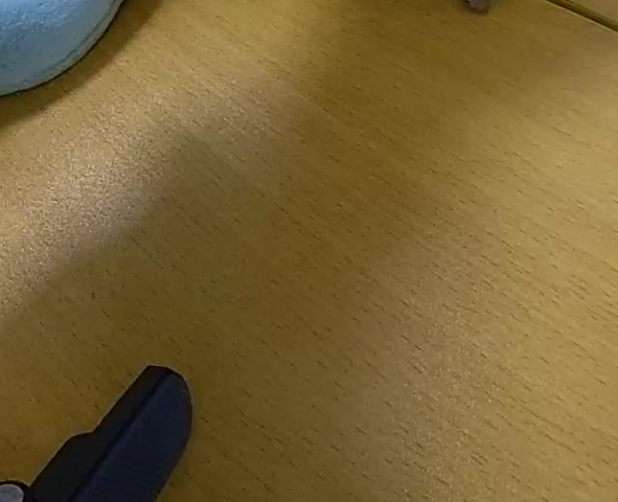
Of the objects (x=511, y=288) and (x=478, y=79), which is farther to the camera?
(x=478, y=79)

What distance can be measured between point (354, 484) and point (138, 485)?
0.135 ft

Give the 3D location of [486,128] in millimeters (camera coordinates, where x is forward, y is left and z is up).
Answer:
(149, -46, 32)

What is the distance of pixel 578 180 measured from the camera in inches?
5.31

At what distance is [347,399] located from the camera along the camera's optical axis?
0.388 ft

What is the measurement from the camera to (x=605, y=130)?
0.142m

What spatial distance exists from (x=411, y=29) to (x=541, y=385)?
118 mm

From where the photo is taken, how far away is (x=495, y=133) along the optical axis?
0.148m

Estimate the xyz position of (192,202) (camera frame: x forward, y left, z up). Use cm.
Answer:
(15.3, 3.1, 1.2)

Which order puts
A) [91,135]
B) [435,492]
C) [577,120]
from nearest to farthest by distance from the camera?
[435,492], [577,120], [91,135]

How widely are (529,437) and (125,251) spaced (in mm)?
105

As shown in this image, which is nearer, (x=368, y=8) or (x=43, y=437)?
(x=43, y=437)

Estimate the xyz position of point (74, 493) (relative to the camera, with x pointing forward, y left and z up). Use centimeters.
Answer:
(7.8, 3.6, -3.6)

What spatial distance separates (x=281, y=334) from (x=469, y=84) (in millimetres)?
88

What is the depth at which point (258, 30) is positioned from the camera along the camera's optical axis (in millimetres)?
188

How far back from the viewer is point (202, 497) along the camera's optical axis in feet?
0.369

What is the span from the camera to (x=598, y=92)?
0.149 m

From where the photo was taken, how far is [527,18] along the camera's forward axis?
17.1cm

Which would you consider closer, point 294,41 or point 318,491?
point 318,491

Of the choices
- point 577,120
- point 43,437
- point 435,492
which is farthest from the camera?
point 577,120

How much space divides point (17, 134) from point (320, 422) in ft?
0.468

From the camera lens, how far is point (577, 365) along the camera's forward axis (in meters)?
0.112

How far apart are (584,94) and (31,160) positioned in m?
0.171
